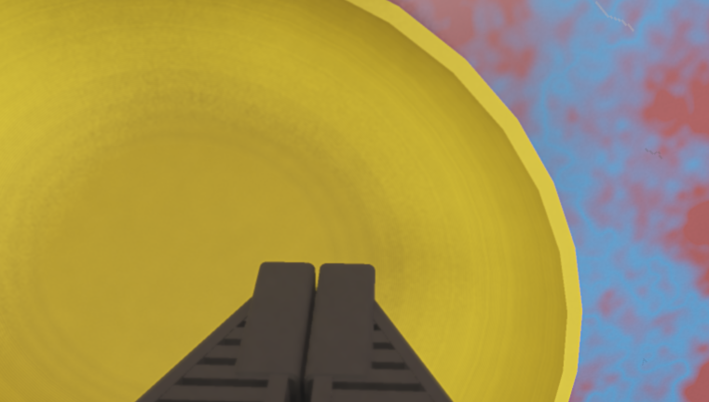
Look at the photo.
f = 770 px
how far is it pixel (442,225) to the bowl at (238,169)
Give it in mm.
48
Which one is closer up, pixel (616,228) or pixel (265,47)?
pixel (265,47)
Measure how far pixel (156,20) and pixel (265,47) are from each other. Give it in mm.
22
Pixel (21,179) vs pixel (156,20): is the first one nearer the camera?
no
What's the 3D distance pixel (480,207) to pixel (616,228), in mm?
51
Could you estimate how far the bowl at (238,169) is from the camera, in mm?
178
